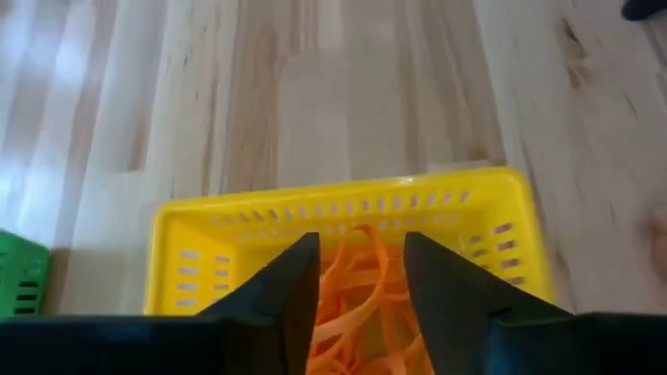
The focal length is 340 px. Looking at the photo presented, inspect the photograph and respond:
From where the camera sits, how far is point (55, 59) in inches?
10.25

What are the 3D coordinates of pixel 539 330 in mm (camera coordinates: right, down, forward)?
(29, 20, 47)

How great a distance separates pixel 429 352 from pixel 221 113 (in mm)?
194

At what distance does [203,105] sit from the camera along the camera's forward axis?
0.228 meters

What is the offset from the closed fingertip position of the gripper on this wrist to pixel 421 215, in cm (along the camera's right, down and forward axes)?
(3.0, -0.7, 4.9)

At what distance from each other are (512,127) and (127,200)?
0.239 meters

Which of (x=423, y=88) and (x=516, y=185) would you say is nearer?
(x=516, y=185)

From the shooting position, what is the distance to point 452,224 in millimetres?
169

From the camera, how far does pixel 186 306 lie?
0.148 metres

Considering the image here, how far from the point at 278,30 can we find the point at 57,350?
24.0 cm

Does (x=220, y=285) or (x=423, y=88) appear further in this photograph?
(x=423, y=88)

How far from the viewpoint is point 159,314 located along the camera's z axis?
13.5 centimetres

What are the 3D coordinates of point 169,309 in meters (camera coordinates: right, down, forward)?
(-0.069, 0.050, 0.139)

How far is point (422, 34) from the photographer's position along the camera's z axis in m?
0.219

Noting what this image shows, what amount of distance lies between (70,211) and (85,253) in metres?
0.033

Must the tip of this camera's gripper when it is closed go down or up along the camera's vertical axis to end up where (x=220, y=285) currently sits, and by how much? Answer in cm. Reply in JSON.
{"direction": "down", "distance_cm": 3.0}

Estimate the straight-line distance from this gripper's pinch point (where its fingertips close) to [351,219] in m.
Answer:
0.049

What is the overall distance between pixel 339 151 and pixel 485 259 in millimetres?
99

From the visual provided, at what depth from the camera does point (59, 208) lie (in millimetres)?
220

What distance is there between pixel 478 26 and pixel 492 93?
0.162 feet

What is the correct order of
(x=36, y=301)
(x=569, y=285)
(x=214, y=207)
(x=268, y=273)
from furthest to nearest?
(x=36, y=301) → (x=569, y=285) → (x=214, y=207) → (x=268, y=273)

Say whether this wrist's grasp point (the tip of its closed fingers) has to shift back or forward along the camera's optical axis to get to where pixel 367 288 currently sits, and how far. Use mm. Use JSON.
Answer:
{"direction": "forward", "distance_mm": 47}

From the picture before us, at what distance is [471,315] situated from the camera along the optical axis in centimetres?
6.5

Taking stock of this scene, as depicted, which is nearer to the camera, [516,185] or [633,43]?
[516,185]

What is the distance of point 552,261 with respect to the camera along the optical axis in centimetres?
16.9

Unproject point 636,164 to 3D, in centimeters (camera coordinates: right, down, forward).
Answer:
(15.9, -1.4, 17.6)

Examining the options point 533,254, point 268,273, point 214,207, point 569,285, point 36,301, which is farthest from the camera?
point 36,301
